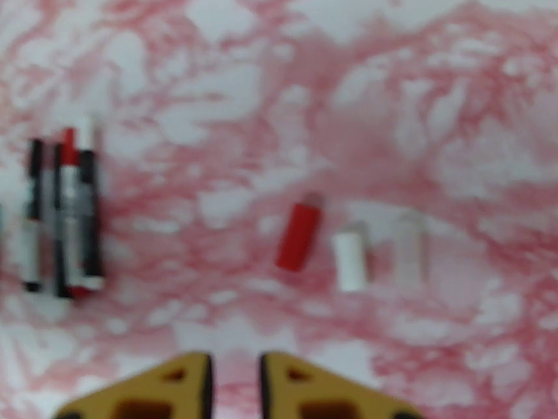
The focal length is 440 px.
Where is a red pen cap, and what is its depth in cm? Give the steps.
Pixel: (300, 236)
Endpoints: (287, 270), (309, 204)
Span in pixels = √((309 - 287)² + (270 - 204)²) = 70 px
Real span ≈ 3.9 cm
Depth = focal length × real span / span in pixels = 440 × 3.9 / 70 = 24.5 cm
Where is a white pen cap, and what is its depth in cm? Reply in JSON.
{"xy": [350, 263], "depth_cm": 21.9}
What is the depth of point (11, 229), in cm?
38.3
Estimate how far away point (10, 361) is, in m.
0.34
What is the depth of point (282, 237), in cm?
24.2
